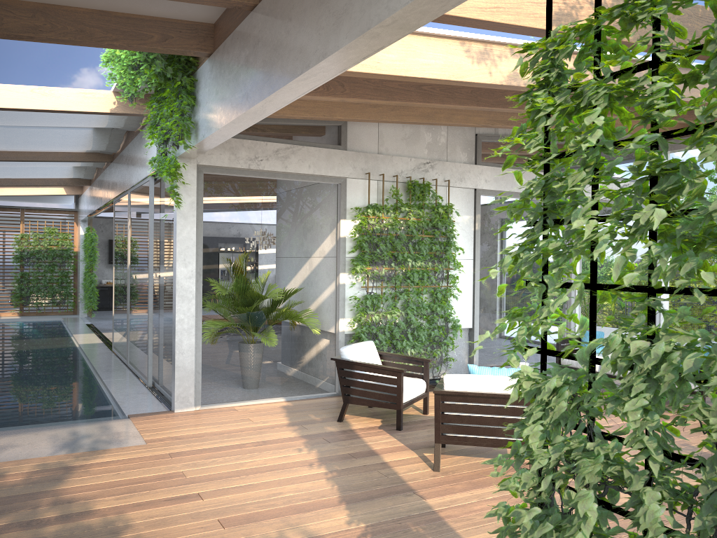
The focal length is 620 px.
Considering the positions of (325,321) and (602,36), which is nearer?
(602,36)

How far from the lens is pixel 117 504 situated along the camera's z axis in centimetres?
409

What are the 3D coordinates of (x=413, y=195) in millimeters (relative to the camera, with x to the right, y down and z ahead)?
(705, -938, 7961)

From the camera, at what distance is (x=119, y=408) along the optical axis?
701 centimetres

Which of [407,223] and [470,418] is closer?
[470,418]

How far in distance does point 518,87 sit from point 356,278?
2827mm

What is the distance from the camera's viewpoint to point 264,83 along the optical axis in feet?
13.7

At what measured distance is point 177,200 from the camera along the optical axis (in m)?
6.25

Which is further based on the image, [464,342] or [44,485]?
[464,342]

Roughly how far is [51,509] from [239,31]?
11.7ft

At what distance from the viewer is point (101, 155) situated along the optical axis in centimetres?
1132

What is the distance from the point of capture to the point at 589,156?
1.82 m

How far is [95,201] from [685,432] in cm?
1240

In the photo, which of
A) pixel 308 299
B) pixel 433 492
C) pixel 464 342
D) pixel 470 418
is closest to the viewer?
pixel 433 492

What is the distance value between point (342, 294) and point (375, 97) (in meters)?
2.48

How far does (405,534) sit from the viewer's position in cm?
369

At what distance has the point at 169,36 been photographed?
17.1 feet

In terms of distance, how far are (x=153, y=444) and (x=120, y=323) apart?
5380mm

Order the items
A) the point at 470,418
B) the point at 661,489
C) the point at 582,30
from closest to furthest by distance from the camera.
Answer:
the point at 661,489, the point at 582,30, the point at 470,418

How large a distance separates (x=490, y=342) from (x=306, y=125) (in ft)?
12.9

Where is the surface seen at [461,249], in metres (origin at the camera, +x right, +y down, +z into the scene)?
(1.36, -0.26, 8.24)

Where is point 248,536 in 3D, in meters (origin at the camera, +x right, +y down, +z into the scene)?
(-0.65, 1.57, 3.64)

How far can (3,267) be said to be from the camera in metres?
22.6
